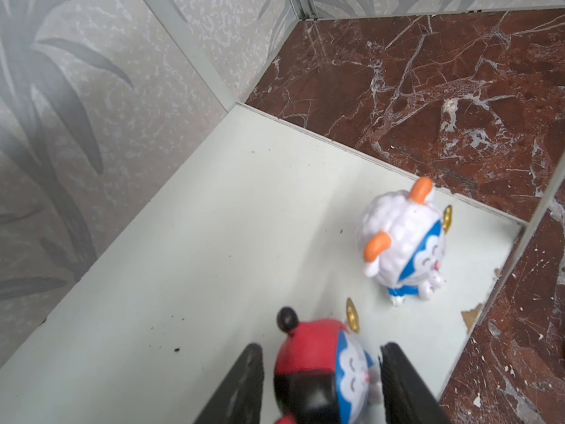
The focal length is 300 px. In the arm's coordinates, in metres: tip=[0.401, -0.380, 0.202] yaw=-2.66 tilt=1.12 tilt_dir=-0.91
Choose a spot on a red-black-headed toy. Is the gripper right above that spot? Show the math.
Red-black-headed toy: pixel (313, 379)
Where the gripper would land: (320, 361)
Offset right in the picture ≈ 0.004 m
Offset up in the picture ≈ -0.005 m
Picture right, in the arm's axes = (cos(yaw), sin(yaw)) = (cos(-2.66), sin(-2.66)) = (-0.886, -0.463)
Picture up, in the arm's axes = (-sin(yaw), cos(yaw)) = (0.463, -0.886)
Move = offset right × picture right + offset up × picture up = 0.004 × (-0.886, -0.463) + (-0.005) × (0.463, -0.886) = (-0.006, 0.003) m
Target = tip + move = (0.401, -0.380) + (-0.006, 0.003) = (0.395, -0.377) m
Length of the move = √((-0.006)² + 0.003²) = 0.007 m
Lined up (within 0.02 m)? 0.007 < 0.02, so yes
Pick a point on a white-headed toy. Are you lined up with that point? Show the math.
White-headed toy: pixel (397, 243)
Where the gripper would land: (320, 361)
Offset right in the picture ≈ 0.030 m
Offset up in the picture ≈ 0.026 m
Picture right, in the arm's axes = (cos(yaw), sin(yaw)) = (cos(-2.66), sin(-2.66)) = (-0.886, -0.463)
Picture up, in the arm's axes = (-sin(yaw), cos(yaw)) = (0.463, -0.886)
Move = offset right × picture right + offset up × picture up = 0.030 × (-0.886, -0.463) + 0.026 × (0.463, -0.886) = (-0.015, -0.037) m
Target = tip + move = (0.401, -0.380) + (-0.015, -0.037) = (0.386, -0.417) m
Length of the move = √((-0.015)² + (-0.037)²) = 0.040 m
Lined up (within 0.02 m)? 0.040 ≥ 0.02, so no
